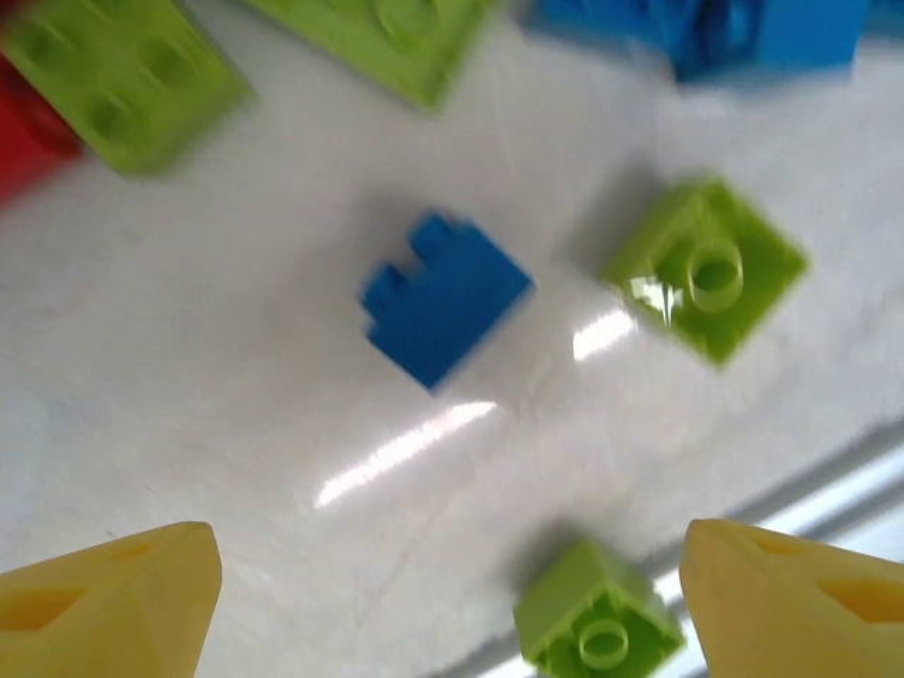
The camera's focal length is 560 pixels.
Scanning the photo bottom row first and moving up, which gets encountered earlier, the small lime green brick at [595, 620] or the green lego at [704, 264]? Answer: the small lime green brick
Would the horizontal pixel coordinate of the centre be larger than that of the green lego at [704, 264]? Answer: no
